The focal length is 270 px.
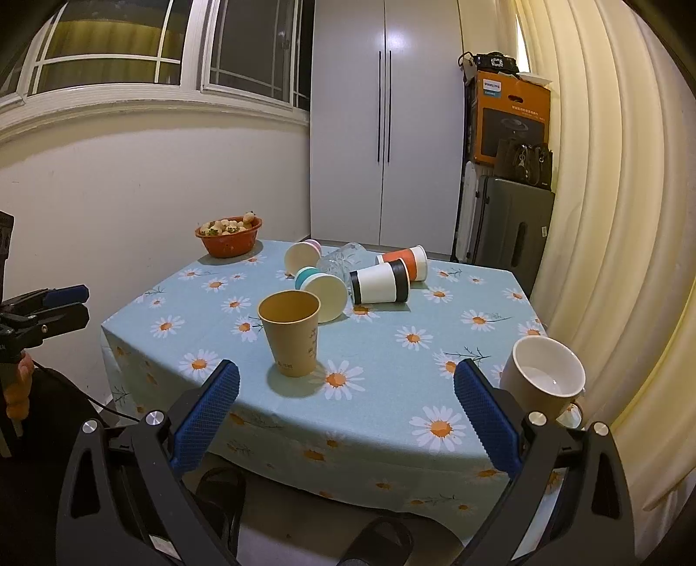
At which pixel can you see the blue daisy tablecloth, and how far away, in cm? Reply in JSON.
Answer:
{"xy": [391, 370], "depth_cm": 31.8}

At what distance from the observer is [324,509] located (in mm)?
454

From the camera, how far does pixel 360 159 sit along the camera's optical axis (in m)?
1.590

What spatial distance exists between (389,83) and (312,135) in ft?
2.089

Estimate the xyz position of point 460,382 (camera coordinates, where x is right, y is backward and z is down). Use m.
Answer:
(0.049, -0.100, 0.039)

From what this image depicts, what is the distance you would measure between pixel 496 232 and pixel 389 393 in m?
1.113

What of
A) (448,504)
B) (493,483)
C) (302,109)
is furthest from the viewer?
(302,109)

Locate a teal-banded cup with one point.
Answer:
(322, 292)

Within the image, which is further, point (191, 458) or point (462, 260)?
point (462, 260)

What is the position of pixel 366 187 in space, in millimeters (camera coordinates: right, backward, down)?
(142, -1666, -670)

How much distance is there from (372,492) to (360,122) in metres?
1.791

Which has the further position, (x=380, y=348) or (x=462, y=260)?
(x=462, y=260)

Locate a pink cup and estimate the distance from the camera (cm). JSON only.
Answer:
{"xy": [303, 255], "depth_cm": 51.9}

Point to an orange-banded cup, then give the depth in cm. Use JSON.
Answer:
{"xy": [415, 260], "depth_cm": 49.1}

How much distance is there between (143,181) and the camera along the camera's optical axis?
0.614 meters

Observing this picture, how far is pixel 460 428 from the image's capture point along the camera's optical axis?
0.771ft

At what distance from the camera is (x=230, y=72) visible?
0.838 m

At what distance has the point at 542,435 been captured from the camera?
5.3 centimetres

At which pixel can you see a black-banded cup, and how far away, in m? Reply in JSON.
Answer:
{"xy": [380, 281], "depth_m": 0.426}

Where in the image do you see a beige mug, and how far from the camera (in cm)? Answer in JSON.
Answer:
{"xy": [543, 375], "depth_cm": 25.7}

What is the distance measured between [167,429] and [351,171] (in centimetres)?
178.2

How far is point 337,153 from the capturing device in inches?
63.23

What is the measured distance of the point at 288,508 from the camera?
45.0 centimetres
